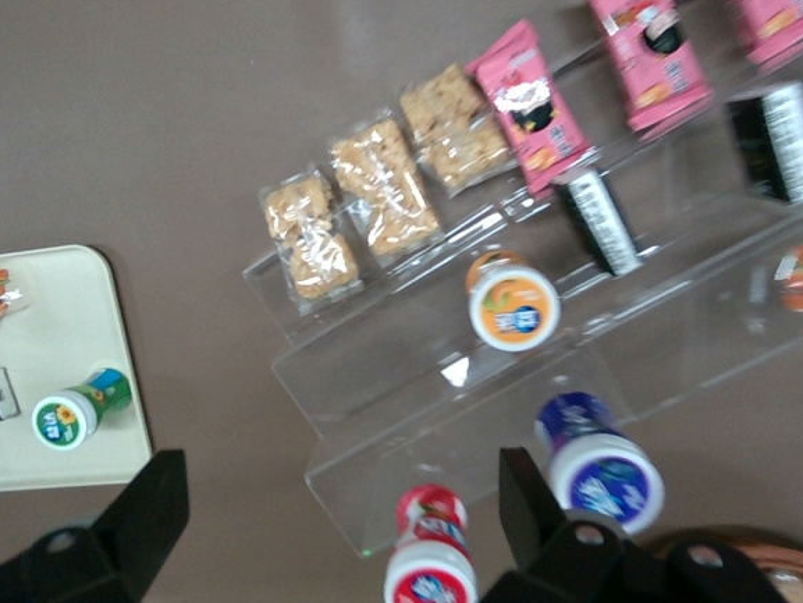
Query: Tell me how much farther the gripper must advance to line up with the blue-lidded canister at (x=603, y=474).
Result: ~13.4 centimetres
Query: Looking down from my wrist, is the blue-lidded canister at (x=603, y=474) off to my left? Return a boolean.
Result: false
